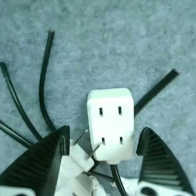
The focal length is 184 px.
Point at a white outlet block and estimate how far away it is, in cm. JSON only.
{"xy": [110, 123], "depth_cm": 13.1}
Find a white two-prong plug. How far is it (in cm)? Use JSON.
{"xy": [78, 157], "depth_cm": 14.7}
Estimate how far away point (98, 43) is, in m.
0.133
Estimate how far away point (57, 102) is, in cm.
15.0
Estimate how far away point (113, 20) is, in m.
0.127
